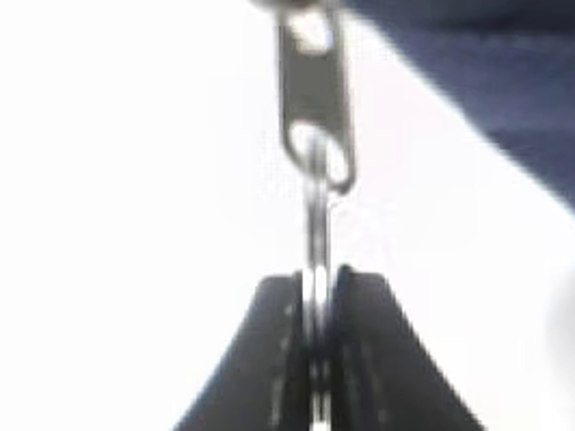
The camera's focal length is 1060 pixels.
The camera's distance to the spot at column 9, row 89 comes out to 241 mm.
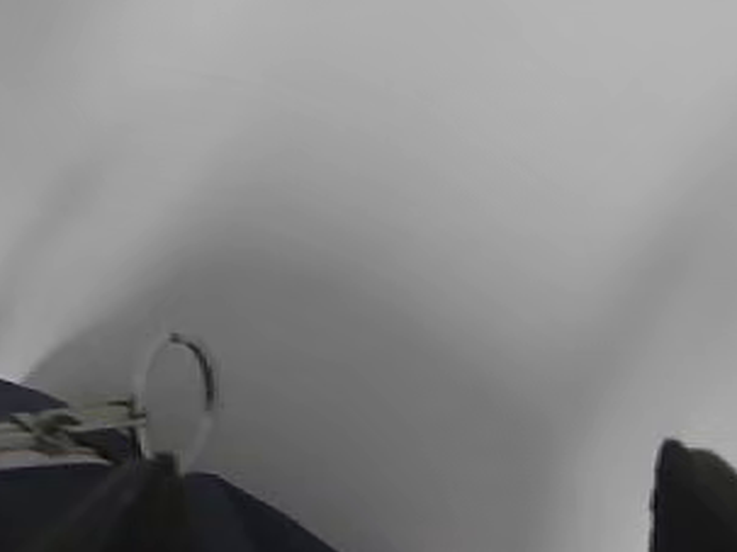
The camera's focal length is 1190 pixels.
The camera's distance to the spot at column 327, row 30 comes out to 338 mm.
